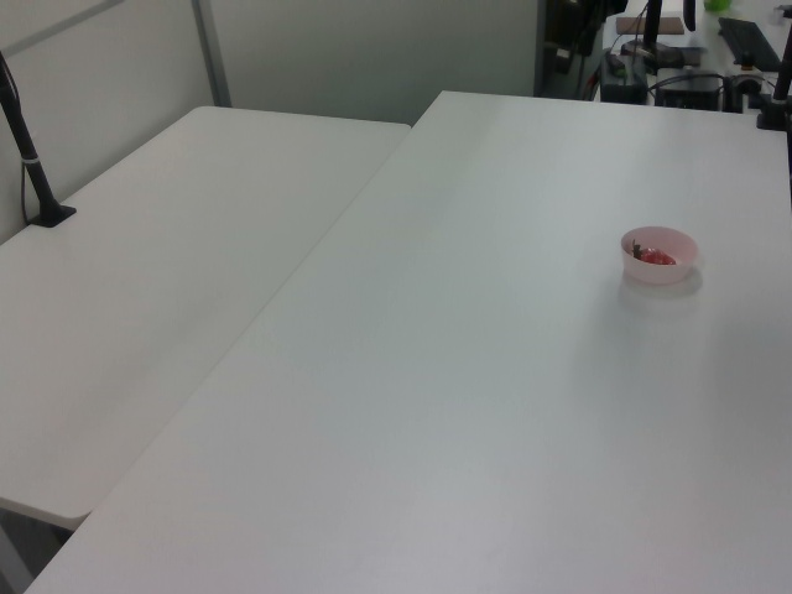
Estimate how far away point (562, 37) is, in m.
1.025
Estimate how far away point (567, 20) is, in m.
1.008
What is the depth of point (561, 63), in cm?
105.9
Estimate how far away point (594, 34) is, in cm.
111.1
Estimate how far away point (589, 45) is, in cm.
112.3
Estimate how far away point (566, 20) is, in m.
1.008
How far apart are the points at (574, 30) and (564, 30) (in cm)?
3.5
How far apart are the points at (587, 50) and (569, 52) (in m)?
0.102
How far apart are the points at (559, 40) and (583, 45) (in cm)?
12.2
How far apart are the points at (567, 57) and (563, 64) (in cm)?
1.2
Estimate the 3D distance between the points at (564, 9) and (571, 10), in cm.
0.9
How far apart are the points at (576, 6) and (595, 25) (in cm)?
11.7
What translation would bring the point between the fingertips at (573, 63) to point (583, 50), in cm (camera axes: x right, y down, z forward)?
2.1, -2.9, 2.7
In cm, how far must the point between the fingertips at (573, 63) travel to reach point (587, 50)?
4.5
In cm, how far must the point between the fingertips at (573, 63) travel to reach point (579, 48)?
4.5
